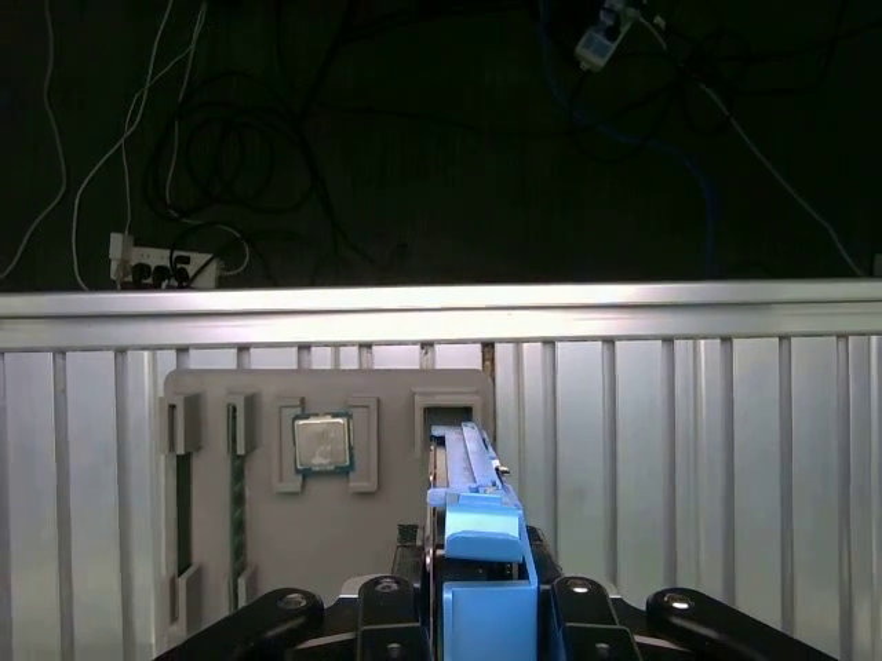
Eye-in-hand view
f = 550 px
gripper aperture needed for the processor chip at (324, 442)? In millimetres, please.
36
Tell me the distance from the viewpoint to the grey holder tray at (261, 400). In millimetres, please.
344
